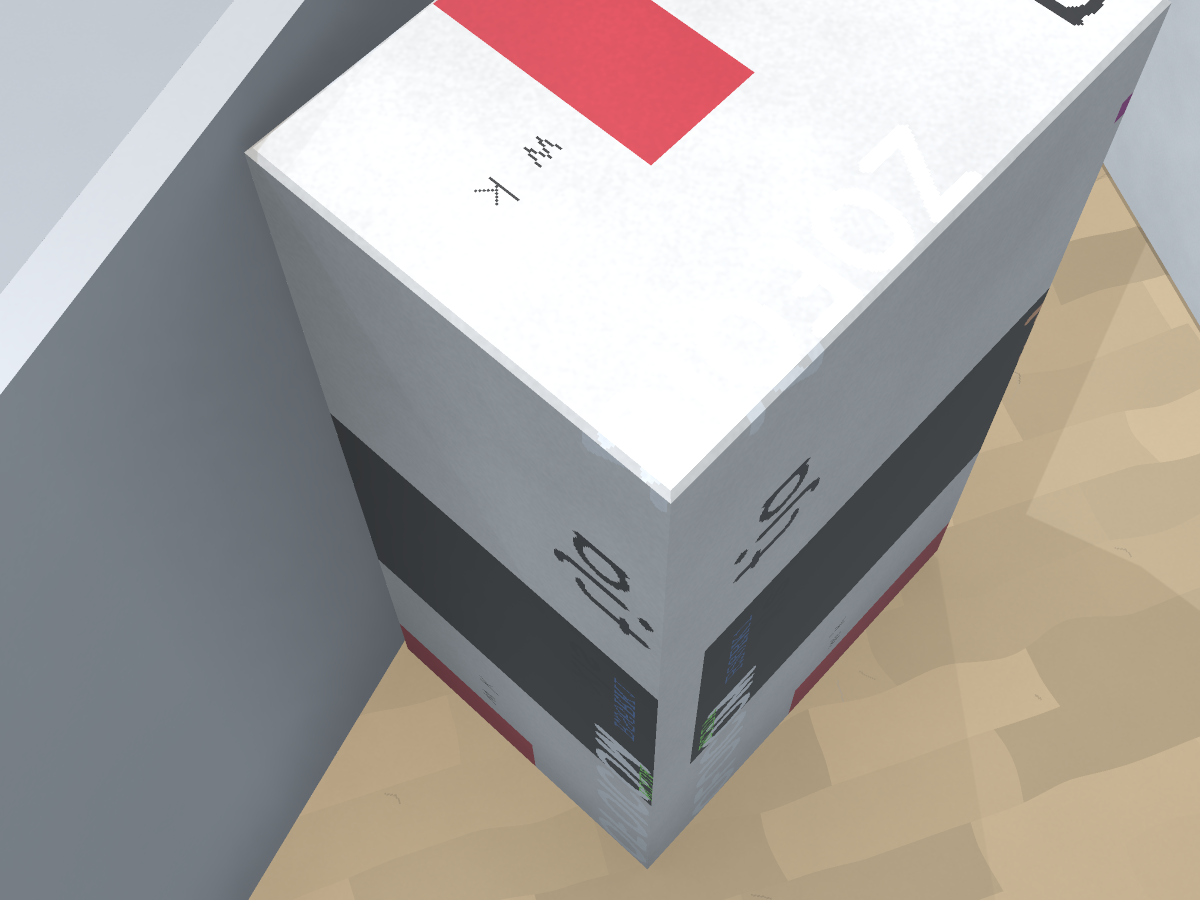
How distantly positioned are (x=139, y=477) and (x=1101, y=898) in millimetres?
201

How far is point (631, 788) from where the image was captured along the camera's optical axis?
10.78 inches

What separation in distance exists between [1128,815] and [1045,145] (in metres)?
0.170

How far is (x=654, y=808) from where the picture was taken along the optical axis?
0.276m

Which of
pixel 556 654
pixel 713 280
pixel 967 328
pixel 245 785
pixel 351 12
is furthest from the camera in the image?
pixel 245 785

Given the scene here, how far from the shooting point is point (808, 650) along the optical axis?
0.295 m

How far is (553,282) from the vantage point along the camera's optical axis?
179 mm

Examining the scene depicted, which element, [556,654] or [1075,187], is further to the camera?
[556,654]

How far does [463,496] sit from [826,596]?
0.254ft

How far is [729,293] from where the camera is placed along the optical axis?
0.584 ft

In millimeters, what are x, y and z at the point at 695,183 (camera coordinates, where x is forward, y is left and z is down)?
(185, -11, -30)

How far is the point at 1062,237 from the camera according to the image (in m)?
0.235

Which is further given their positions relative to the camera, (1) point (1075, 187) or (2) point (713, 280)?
(1) point (1075, 187)

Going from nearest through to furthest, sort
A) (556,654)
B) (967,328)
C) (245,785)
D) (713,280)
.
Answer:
(713,280), (967,328), (556,654), (245,785)

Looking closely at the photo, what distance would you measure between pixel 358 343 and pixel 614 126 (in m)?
0.044

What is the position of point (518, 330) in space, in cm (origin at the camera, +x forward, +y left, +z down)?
(17.6, 0.9, -1.3)

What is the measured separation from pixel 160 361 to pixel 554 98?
0.180 ft

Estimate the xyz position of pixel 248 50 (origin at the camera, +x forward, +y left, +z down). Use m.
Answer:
(0.186, 0.039, -0.045)

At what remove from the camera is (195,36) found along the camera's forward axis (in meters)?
0.402

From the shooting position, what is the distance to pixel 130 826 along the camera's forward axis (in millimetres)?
245

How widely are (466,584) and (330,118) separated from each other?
90 millimetres

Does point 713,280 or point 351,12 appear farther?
point 351,12

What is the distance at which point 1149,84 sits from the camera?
0.830 meters
